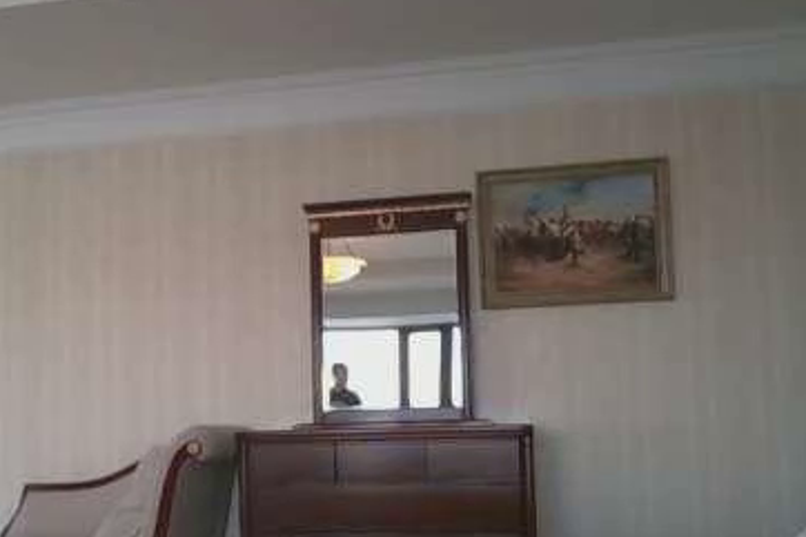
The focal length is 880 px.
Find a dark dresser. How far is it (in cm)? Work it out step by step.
Position in the image: (410, 480)
Opposite edges: (241, 494), (532, 480)
Size in pixels = sqrt((532 - 241)^2 + (494 - 480)^2) = 291 px
Real size: about 110.9 cm
Depth = focal length * real size / size in pixels = 880 * 110.9 / 291 = 335.4 cm
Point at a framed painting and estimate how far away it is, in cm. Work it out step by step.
Position in the image: (573, 235)
Opposite edges: (479, 237), (668, 229)
Size in pixels = sqrt((668 - 479)^2 + (237 - 229)^2) = 189 px
Real size: about 77.1 cm
Depth = focal length * real size / size in pixels = 880 * 77.1 / 189 = 359.0 cm
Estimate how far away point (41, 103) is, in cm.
414.0
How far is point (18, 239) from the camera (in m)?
4.189
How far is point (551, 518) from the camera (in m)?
3.644
